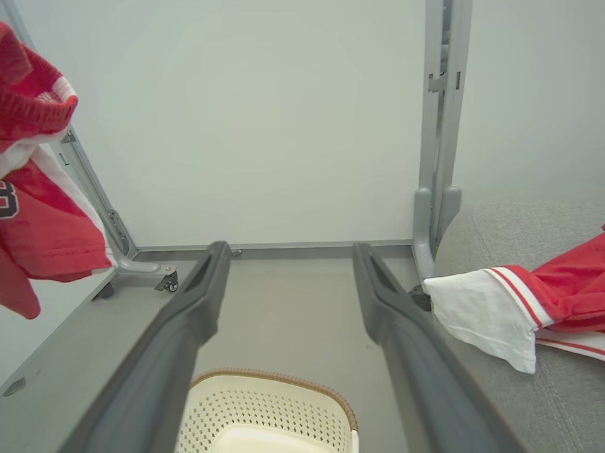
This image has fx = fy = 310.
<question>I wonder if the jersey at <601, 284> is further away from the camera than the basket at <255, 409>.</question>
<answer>Nope.</answer>
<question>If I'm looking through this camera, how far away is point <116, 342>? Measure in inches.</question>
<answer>32.1</answer>
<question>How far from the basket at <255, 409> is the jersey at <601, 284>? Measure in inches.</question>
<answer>20.5</answer>
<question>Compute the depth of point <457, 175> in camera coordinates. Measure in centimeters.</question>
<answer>77.4</answer>
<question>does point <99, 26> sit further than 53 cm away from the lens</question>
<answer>Yep.</answer>
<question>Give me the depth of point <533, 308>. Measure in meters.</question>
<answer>0.285</answer>
